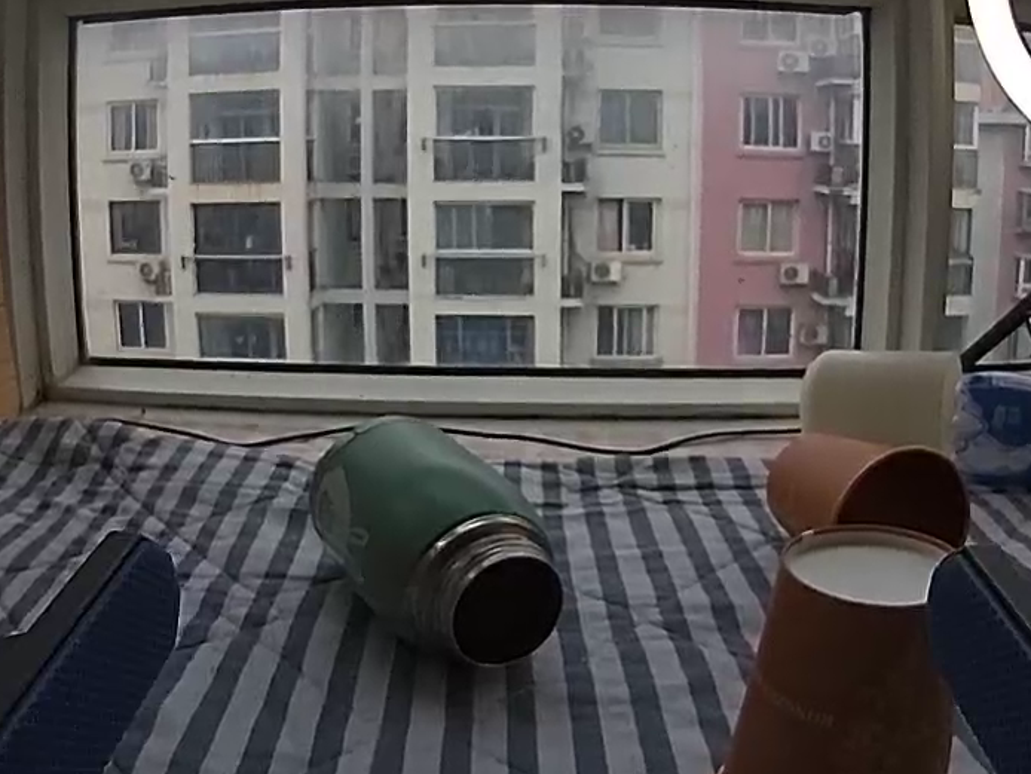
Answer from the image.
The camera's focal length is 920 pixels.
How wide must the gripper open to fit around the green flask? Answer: 7.4 cm.
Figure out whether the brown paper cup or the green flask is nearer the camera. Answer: The brown paper cup.
